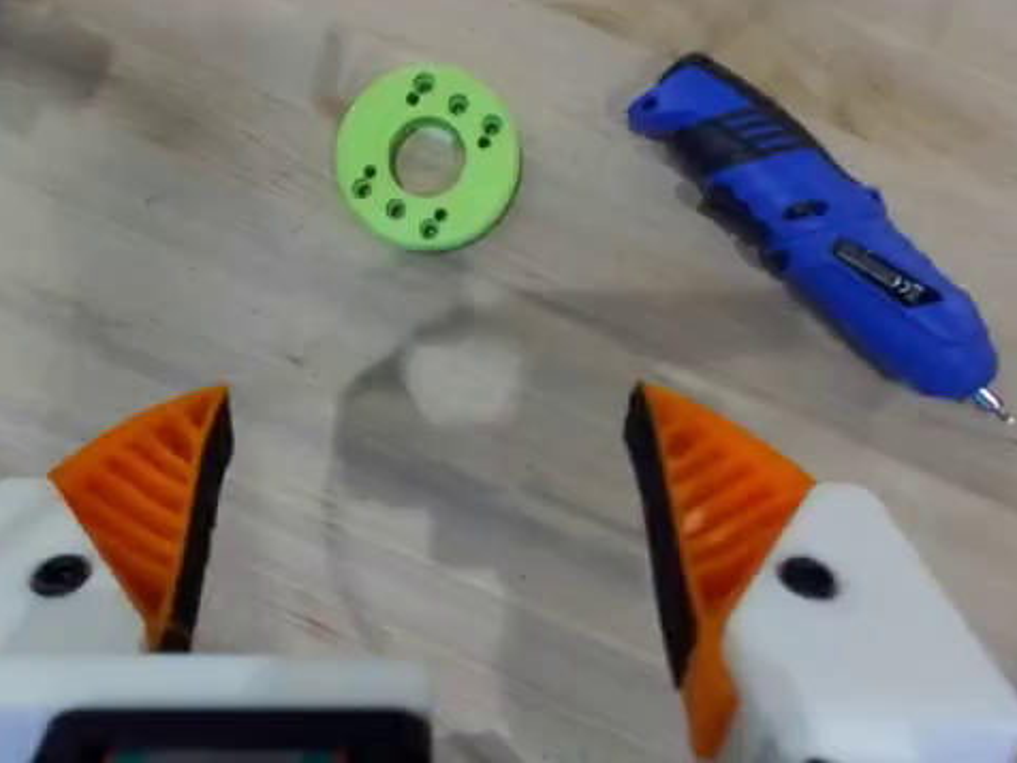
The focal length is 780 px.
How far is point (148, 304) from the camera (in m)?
0.41
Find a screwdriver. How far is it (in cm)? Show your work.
Location: (823, 223)
Opposite edges: (662, 77), (991, 391)
Size in pixels = sqrt((991 - 662)**2 + (391 - 77)**2) = 455 px
Actual size ~ 20.4 cm
Distance from the camera = focal length * actual size / size in pixels = 780 * 20.4 / 455 = 35.0 cm
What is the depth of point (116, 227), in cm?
40.6
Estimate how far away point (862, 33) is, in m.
0.38
